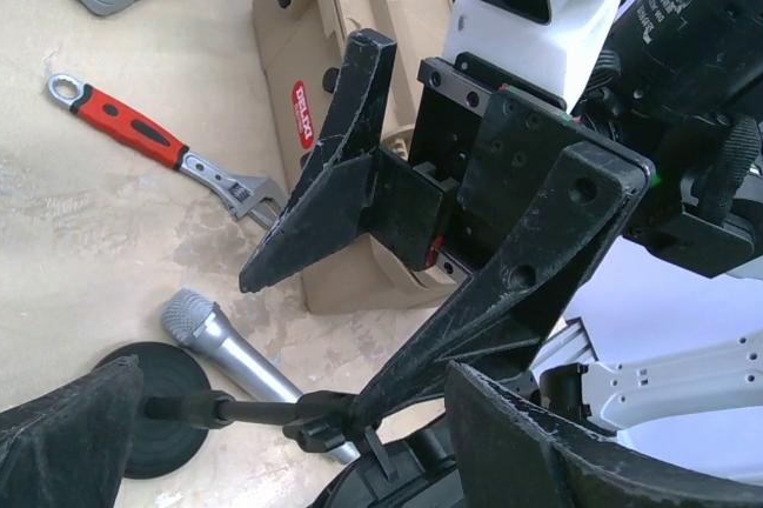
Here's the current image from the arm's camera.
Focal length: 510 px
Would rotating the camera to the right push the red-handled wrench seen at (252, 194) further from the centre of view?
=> yes
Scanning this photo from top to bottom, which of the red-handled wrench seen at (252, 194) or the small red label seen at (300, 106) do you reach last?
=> the red-handled wrench
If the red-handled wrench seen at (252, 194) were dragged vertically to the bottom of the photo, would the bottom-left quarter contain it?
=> yes
